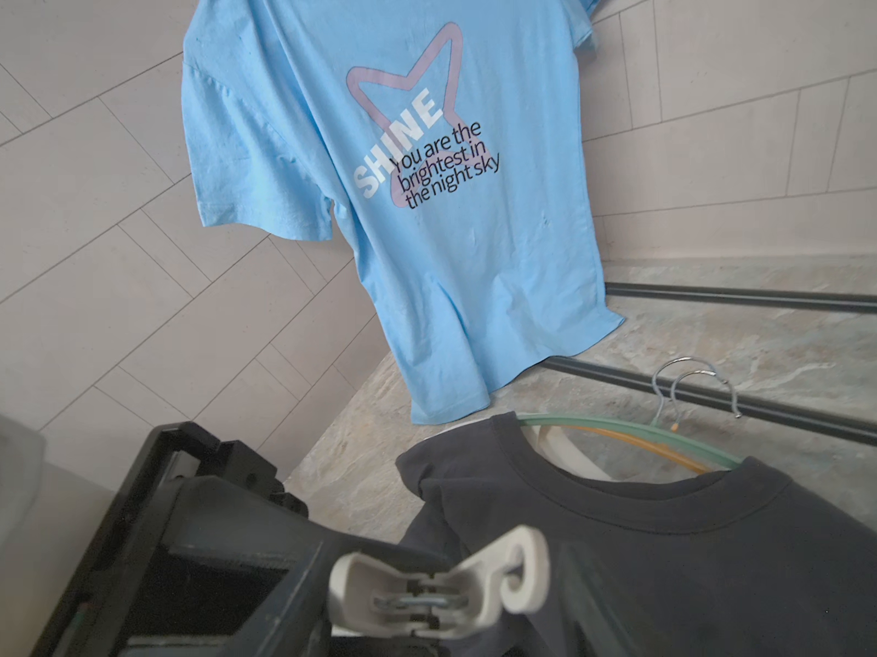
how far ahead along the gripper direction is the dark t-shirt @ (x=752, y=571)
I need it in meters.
about 0.081 m
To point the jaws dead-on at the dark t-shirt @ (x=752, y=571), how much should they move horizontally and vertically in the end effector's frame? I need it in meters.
0.183 m to the right; 0.121 m down
